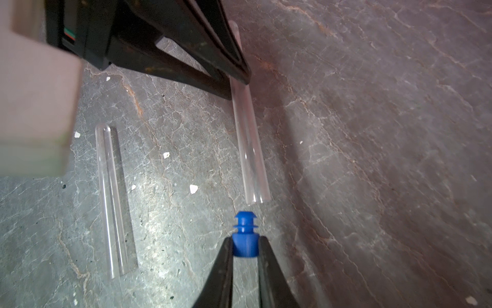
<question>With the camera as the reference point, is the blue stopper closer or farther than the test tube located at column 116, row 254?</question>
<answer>Closer</answer>
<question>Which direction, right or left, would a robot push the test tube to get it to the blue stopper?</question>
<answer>Right</answer>
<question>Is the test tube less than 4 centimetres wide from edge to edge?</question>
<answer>Yep</answer>
